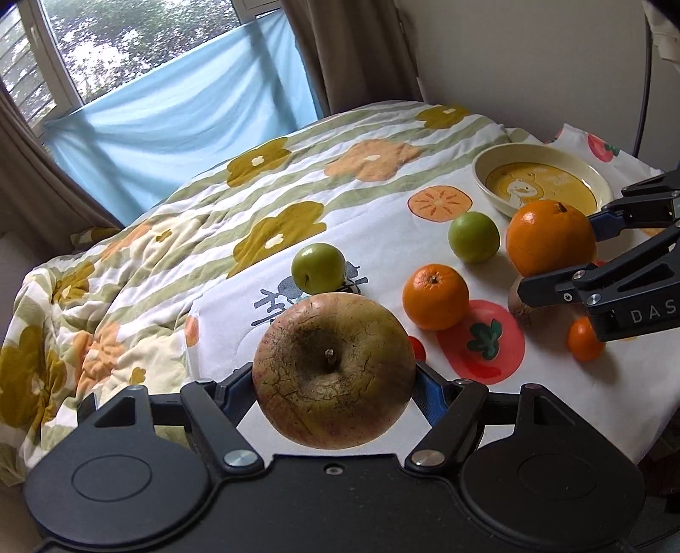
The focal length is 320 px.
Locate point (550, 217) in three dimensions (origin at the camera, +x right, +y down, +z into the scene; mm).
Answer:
(118, -42, 140)

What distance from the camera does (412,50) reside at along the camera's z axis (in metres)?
1.176

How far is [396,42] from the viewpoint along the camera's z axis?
1.147 m

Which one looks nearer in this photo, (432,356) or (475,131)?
(432,356)

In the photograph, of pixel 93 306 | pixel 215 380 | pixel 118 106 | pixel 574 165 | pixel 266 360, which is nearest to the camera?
pixel 266 360

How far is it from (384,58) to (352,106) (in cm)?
31.7

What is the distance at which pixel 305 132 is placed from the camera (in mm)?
1123

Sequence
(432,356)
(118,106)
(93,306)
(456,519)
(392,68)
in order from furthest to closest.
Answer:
1. (392,68)
2. (118,106)
3. (93,306)
4. (432,356)
5. (456,519)

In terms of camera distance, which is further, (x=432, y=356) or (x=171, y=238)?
(x=171, y=238)

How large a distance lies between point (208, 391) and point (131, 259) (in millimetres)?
1021

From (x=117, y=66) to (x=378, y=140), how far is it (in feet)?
4.185

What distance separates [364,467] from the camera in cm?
6.0

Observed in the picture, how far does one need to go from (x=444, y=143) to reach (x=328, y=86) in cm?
74.9

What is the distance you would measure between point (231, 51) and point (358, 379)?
1.619 m

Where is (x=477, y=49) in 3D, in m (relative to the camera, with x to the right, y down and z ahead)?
(0.554, -0.951, 0.855)

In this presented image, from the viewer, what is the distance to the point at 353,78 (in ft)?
4.147

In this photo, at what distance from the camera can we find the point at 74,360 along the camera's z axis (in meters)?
0.635

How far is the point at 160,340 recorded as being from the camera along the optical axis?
0.650 m

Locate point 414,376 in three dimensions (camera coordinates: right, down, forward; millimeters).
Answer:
(32, 32, 121)

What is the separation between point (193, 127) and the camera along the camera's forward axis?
1269 millimetres

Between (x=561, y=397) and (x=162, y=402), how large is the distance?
26.1 centimetres

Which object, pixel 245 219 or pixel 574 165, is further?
pixel 245 219

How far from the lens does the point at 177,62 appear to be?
40.72 inches
